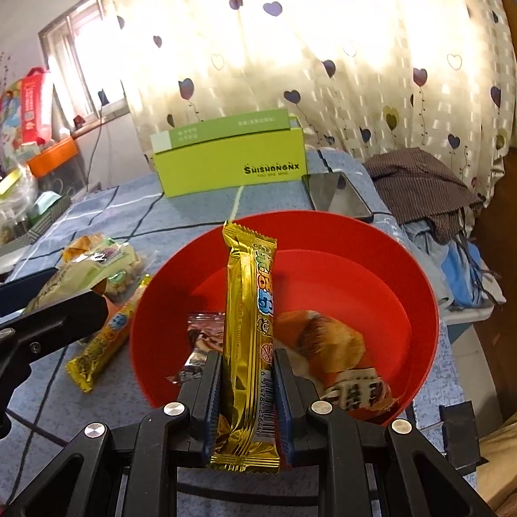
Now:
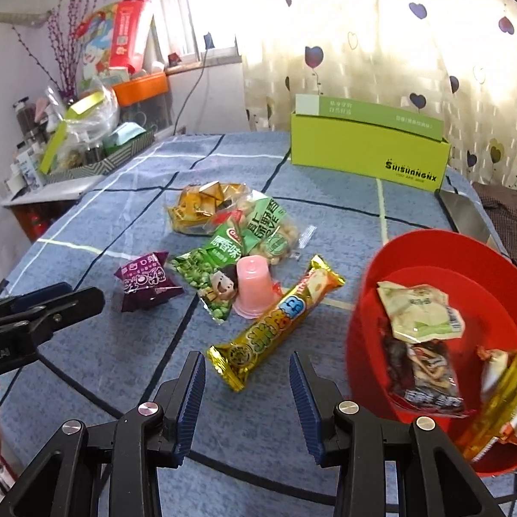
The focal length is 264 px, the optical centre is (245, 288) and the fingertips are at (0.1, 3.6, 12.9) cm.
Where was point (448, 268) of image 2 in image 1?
[290, 248]
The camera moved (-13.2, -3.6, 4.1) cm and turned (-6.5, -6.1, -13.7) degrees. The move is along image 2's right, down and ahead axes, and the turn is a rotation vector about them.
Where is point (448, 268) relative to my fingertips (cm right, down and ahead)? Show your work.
Match in image 1: (290, 248)
Lens distortion: too large to triangulate
Depth ≈ 21.5 cm
Right of the camera ≈ 21.2 cm
Down from the camera ≈ -2.1 cm
Offset = (right, down, depth) - fingertips = (21.2, -2.1, 21.5) - (0.1, 3.6, 12.9) = (21.1, -5.7, 8.6) cm
Between the fingers? no
